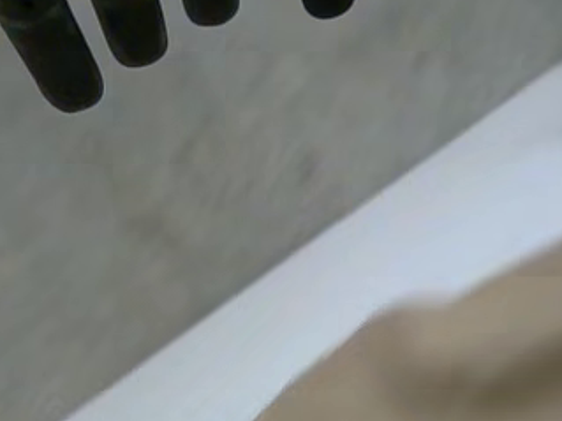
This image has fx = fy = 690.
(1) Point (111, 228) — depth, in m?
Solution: 0.656 meters
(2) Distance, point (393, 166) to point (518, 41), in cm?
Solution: 27.1 centimeters
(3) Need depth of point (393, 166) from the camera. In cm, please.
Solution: 80.9 centimeters
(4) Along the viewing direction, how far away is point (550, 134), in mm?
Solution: 670 millimeters
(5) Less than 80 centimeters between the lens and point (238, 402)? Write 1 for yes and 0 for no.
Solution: 1
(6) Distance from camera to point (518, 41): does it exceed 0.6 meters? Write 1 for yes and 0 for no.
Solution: 1
